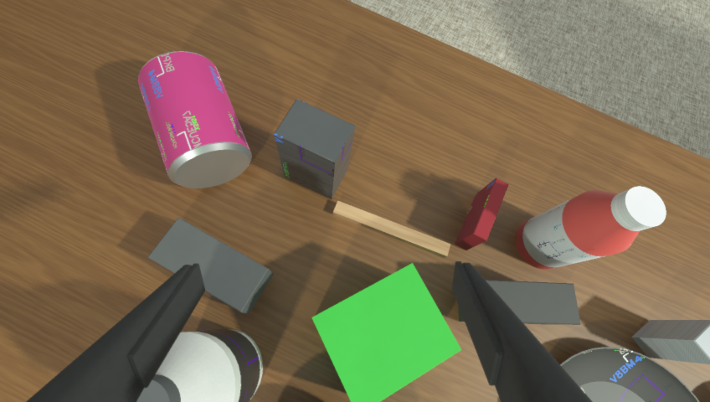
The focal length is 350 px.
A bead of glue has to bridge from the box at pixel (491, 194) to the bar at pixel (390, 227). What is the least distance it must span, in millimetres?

7

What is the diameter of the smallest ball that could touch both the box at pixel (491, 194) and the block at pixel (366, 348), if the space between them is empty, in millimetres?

71

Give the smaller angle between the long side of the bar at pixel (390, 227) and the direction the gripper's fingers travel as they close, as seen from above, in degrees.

21

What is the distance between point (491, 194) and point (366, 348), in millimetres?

181

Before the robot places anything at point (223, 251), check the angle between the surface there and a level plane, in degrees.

0

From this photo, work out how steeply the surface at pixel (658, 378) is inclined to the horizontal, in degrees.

33

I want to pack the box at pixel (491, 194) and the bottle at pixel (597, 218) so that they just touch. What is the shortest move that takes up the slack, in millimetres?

41

